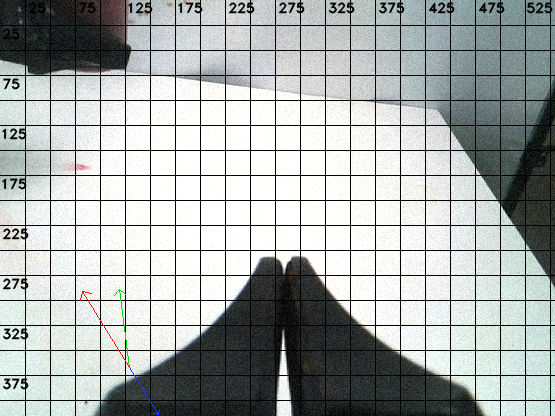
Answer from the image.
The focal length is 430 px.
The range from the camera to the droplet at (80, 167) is 46.2 centimetres.
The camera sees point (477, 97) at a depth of 68.3 centimetres.
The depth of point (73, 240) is 36.9 centimetres.
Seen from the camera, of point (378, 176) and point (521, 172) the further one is point (521, 172).
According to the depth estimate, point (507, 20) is 61.8 centimetres from the camera.
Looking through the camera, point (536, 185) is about 76.4 centimetres away.
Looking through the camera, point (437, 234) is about 43.5 centimetres away.
